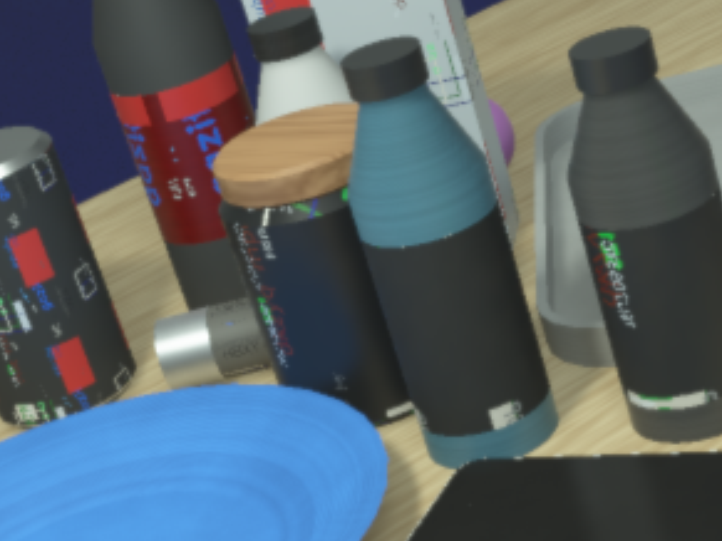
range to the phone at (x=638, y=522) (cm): 73
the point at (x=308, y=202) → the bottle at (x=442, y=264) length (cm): 8
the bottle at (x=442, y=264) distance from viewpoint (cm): 78
